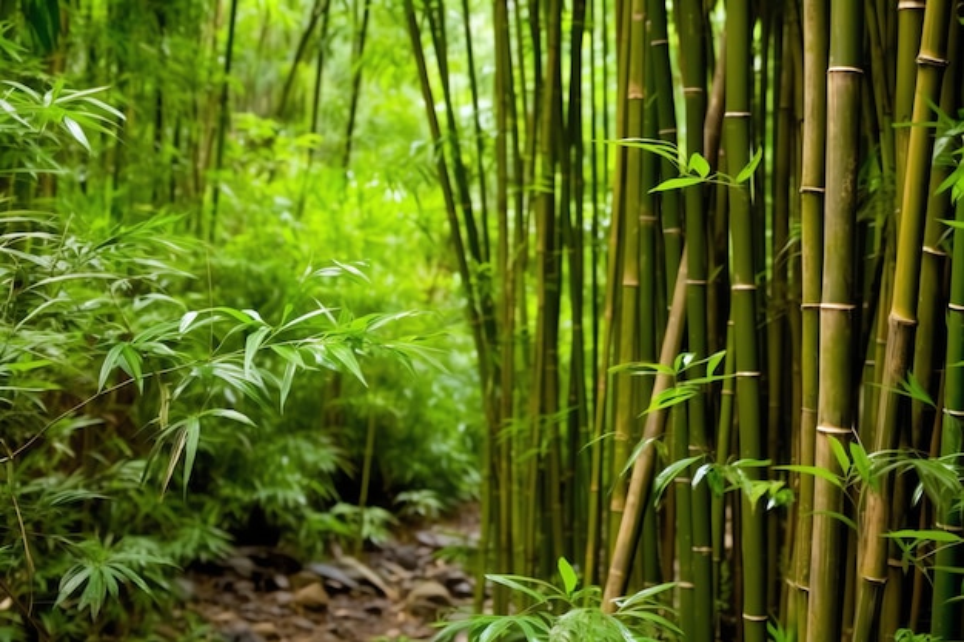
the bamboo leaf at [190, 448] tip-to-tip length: 0.4 ft
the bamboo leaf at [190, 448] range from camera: 8.3 ft
